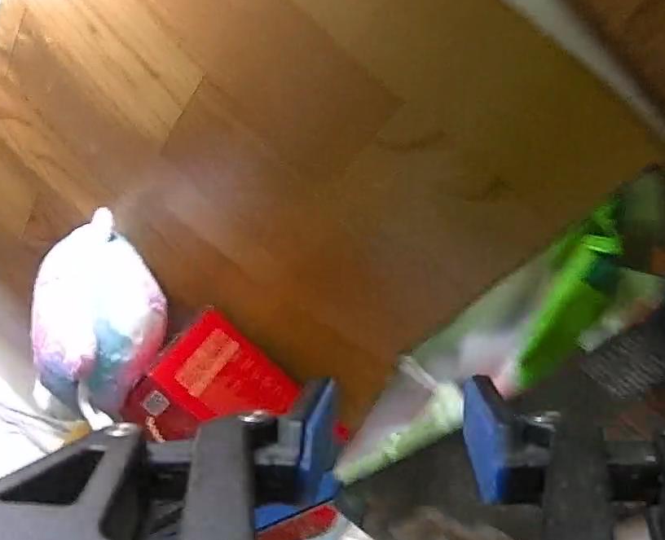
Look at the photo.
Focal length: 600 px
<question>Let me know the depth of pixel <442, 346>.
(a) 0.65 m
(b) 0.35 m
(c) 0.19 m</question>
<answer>(b) 0.35 m</answer>
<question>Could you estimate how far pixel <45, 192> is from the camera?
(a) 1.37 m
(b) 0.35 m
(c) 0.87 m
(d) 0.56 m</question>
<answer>(d) 0.56 m</answer>
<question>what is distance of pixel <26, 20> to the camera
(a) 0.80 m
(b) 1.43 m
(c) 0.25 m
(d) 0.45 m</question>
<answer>(d) 0.45 m</answer>
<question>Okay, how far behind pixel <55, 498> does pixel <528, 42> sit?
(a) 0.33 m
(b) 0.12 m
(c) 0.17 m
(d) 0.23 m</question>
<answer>(d) 0.23 m</answer>
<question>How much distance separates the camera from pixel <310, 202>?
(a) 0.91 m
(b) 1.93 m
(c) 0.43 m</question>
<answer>(c) 0.43 m</answer>
